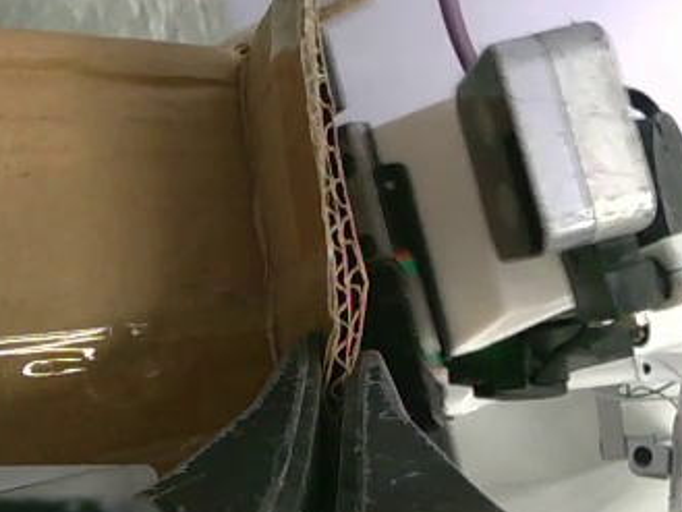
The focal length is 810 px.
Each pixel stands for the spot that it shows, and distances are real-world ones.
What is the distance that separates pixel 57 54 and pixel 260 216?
6.0cm

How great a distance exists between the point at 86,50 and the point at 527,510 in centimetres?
120.3

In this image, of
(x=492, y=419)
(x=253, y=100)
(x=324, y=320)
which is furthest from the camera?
(x=492, y=419)

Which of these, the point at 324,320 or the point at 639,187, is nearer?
the point at 324,320

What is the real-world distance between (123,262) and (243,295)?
0.090ft

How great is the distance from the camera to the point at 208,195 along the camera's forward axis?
0.189 metres

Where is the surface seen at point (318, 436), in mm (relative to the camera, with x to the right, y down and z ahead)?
(-3, 23, 102)

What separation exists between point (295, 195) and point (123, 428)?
0.205 ft

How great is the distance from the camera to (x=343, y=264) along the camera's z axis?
13.9cm

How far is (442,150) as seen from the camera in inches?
7.83

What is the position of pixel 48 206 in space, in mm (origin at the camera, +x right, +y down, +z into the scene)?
(-65, -11, 183)

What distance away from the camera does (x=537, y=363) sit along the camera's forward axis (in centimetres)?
30.2

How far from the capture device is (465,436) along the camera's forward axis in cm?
119.0

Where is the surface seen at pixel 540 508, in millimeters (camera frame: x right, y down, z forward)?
(310, 394, 1245)

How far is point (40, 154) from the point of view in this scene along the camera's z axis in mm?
185

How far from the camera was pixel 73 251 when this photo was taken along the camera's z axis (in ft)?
0.593

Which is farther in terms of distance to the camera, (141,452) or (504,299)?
(504,299)

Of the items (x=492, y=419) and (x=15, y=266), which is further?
(x=492, y=419)

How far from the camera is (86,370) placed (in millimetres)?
174

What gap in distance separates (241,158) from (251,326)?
0.040m

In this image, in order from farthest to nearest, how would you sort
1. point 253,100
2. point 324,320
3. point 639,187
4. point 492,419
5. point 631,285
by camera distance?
point 492,419
point 631,285
point 253,100
point 639,187
point 324,320

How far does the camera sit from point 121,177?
188mm

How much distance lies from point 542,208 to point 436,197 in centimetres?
4.3
